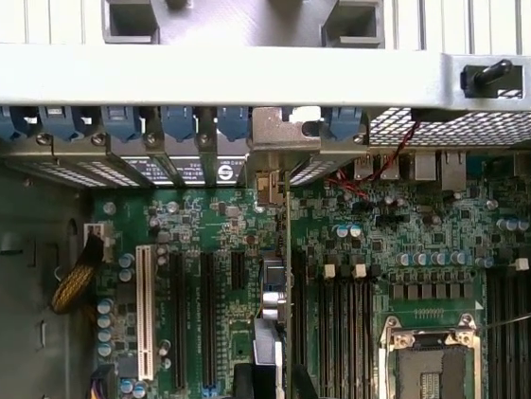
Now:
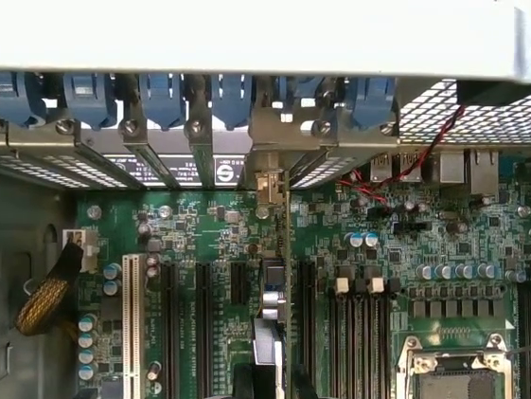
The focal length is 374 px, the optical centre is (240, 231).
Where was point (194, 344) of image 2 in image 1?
[199, 324]
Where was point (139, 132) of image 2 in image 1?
[158, 143]
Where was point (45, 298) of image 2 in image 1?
[76, 281]
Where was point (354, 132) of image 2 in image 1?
[332, 141]
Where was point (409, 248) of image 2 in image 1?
[389, 238]
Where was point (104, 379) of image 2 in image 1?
[120, 356]
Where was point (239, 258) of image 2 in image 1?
[239, 248]
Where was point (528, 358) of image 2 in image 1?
[495, 334]
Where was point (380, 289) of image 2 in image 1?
[363, 274]
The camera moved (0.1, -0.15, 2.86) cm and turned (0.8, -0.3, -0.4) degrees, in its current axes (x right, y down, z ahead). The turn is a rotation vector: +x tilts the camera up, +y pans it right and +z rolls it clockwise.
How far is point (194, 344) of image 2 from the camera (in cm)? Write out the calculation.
In image 1: (199, 324)
Lens distortion: small
Corrected for the turn = (199, 324) rotated by (-0.8, 0.3, 0.4) degrees = (200, 329)
Parallax in y = 329 - 344 = -15 px
Pixels from centre = 329 - 231 = 98 px
Depth = (focal length × move down - pixels from centre × move ahead) / parallax = (374 × (-0.15) - 98 × 2.86) / (-15) = (-56.1 - 280.28) / (-15) = -336.38 / (-15) = 22.4 cm
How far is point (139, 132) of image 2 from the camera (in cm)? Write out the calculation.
In image 1: (158, 143)
Lens distortion: small
Corrected for the turn = (158, 143) rotated by (-0.8, 0.3, 0.4) degrees = (161, 148)
Parallax in x = 161 - 139 = 22 px
Pixels from centre = 161 - 240 = -79 px
Depth = (focal length × move right - pixels from centre × move ahead) / parallax = (374 × 0.1 - (-79) × 2.86) / 22 = (37.4 - (-225.94)) / 22 = 263.34 / 22 = 12.0 cm
